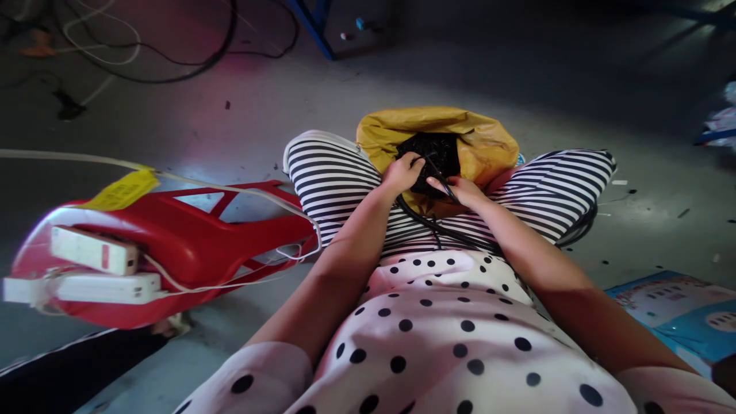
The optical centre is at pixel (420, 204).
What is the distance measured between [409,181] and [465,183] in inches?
4.72

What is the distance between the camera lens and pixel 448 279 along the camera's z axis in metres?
0.249

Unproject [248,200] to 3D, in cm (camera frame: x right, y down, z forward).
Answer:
(-77.7, -2.5, 82.2)

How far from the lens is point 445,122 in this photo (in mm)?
560

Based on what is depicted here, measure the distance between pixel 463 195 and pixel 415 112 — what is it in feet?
1.205

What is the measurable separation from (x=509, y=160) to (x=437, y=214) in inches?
12.06

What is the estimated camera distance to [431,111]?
0.519 m

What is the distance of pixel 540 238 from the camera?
30.1 centimetres

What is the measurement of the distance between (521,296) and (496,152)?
0.489 meters

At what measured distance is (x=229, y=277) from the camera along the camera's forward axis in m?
0.433

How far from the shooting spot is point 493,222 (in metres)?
0.338

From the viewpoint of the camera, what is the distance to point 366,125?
50.5 cm

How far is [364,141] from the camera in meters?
0.522

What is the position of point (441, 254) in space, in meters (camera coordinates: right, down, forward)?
(0.032, 0.102, 0.282)

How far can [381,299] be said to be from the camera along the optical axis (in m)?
0.202

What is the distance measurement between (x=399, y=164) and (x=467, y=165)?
0.300m

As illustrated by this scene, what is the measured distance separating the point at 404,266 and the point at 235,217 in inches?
39.12

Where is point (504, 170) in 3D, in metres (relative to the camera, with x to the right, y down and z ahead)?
(0.248, -0.133, 0.540)
